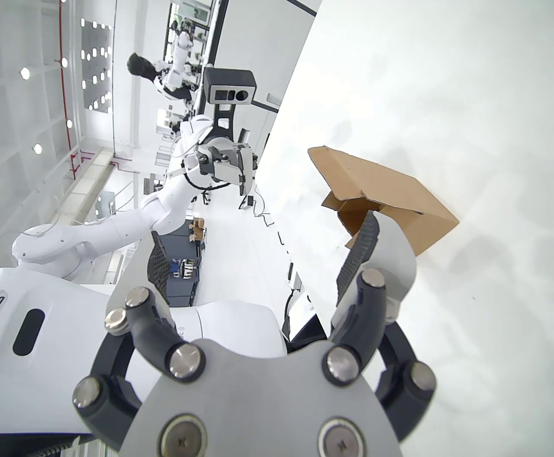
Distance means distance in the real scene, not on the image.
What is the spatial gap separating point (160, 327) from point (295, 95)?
654mm

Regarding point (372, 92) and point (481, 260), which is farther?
point (372, 92)

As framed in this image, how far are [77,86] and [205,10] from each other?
3.69 metres

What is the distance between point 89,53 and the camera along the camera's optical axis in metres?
4.66

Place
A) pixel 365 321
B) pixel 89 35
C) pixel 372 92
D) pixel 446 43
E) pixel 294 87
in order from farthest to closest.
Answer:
pixel 89 35 → pixel 294 87 → pixel 372 92 → pixel 446 43 → pixel 365 321

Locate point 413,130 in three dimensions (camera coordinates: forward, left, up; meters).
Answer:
(0.276, -0.205, 0.126)

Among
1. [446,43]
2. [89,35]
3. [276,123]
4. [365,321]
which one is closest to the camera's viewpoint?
[365,321]

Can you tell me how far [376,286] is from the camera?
0.07 metres

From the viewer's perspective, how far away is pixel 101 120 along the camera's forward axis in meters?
5.40

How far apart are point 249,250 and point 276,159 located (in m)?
1.99

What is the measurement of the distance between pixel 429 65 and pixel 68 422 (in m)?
0.70

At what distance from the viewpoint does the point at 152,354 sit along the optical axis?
0.199ft

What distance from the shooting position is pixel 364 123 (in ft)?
1.17

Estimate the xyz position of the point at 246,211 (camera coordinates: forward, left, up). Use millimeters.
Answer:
(2761, 280, 118)

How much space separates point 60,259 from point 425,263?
647mm

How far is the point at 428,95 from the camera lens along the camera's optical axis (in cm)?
26.0

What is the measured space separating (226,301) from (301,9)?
3.231 ft

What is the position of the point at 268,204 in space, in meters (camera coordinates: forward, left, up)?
(0.660, -0.003, 0.049)

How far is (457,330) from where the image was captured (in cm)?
20.6

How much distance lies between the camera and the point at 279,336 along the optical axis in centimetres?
48.0

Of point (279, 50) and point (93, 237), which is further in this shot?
point (279, 50)

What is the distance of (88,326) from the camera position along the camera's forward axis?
317 mm

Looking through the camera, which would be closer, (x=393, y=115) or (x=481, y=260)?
(x=481, y=260)
